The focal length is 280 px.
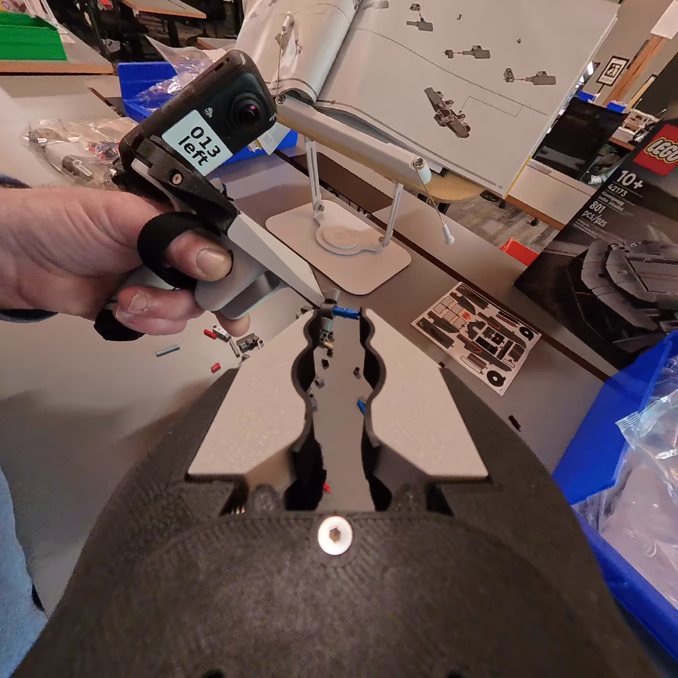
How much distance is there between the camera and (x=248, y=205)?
511 millimetres

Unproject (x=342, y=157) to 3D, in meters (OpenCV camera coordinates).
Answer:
(0.007, -0.453, 0.710)

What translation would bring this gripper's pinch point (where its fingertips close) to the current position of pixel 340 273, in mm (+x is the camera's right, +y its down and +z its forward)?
(2, -87, 291)

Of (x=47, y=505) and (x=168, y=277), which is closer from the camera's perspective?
(x=168, y=277)

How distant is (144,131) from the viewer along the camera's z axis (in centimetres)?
19.0

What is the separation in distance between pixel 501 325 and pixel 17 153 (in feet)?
2.761

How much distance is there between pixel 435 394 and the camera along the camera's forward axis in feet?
0.275

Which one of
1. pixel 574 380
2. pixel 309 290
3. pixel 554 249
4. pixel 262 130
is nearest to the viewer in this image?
pixel 309 290

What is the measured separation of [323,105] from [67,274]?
1.046ft

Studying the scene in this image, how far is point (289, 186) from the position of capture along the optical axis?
576mm

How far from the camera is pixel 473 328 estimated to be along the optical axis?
1.416 feet

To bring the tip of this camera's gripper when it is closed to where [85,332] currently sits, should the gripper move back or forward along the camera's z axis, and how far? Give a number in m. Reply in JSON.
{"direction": "forward", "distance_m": 0.158}

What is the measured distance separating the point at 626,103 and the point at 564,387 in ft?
20.922

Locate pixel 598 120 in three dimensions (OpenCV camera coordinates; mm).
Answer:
(2171, -1831, 2381)

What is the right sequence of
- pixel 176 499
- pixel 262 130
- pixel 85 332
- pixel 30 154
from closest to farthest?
pixel 176 499 → pixel 262 130 → pixel 85 332 → pixel 30 154

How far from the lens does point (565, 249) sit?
17.19 inches

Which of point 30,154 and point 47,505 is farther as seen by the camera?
point 30,154

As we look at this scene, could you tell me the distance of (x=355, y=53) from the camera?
31.9 centimetres

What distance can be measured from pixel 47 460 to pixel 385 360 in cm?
30.9

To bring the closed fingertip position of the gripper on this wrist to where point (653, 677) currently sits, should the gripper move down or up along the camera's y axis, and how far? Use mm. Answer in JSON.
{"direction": "down", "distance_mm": 61}

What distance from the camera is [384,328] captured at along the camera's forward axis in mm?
115

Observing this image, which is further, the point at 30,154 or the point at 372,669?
the point at 30,154

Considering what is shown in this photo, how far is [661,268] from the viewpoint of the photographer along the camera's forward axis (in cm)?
36.1

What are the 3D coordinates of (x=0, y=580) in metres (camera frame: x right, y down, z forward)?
(-0.211, 0.150, 0.177)

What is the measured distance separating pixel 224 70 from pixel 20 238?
0.511 feet

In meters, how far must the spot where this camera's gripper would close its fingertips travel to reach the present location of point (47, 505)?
0.277

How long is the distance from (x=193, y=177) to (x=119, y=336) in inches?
4.76
